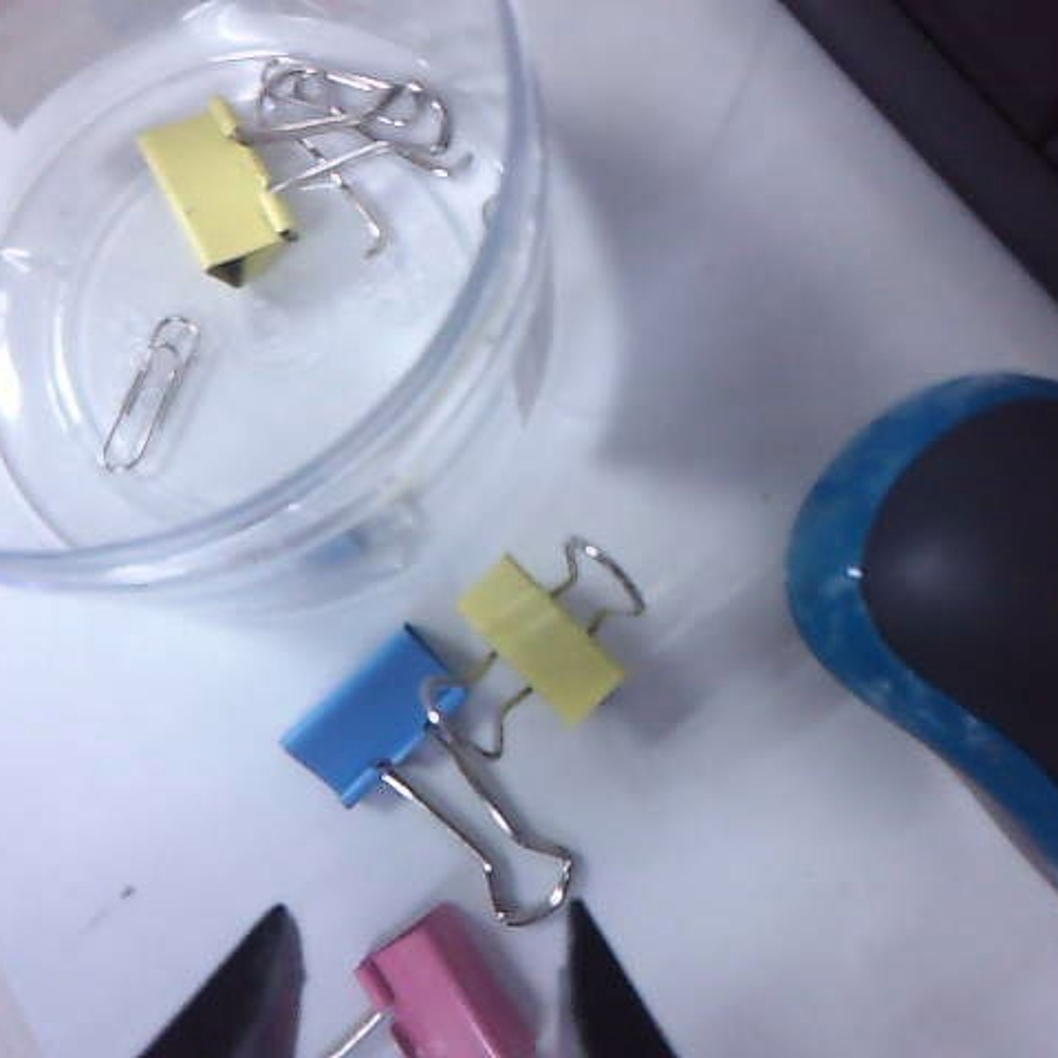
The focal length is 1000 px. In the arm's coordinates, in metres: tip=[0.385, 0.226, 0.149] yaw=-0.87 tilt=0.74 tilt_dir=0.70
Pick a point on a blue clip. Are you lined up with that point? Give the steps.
Blue clip: pixel (369, 726)
Spot straight below the gripper: (477, 839)
Offset right in the image ~ -0.016 m
Offset up in the image ~ 0.016 m
Image right, in the arm's axes = (cos(yaw), sin(yaw)) = (cos(-0.87), sin(-0.87)) = (0.645, -0.764)
Image up, in the arm's axes = (-sin(yaw), cos(yaw)) = (0.764, 0.645)
Move = offset right * image right + offset up * image up = -0.016 * (0.645, -0.764) + 0.016 * (0.764, 0.645) = (0.002, 0.023) m
Target = tip + move = (0.385, 0.226) + (0.002, 0.023) = (0.387, 0.249) m
Distance to move = sqrt(0.002**2 + 0.023**2) = 0.023 m
Lined up (within 0.02 m)? 0.023 >= 0.02, so no
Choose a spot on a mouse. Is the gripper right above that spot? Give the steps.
Mouse: pixel (1006, 552)
Spot straight below the gripper: (477, 839)
Offset right in the image ~ 0.068 m
Offset up in the image ~ 0.040 m
Image right, in the arm's axes = (cos(yaw), sin(yaw)) = (cos(-0.87), sin(-0.87)) = (0.645, -0.764)
Image up, in the arm's axes = (-sin(yaw), cos(yaw)) = (0.764, 0.645)
Move = offset right * image right + offset up * image up = 0.068 * (0.645, -0.764) + 0.040 * (0.764, 0.645) = (0.074, -0.026) m
Target = tip + move = (0.385, 0.226) + (0.074, -0.026) = (0.459, 0.200) m
Distance to move = sqrt(0.074**2 + (-0.026)**2) = 0.078 m
Lined up (within 0.02 m)? 0.078 >= 0.02, so no
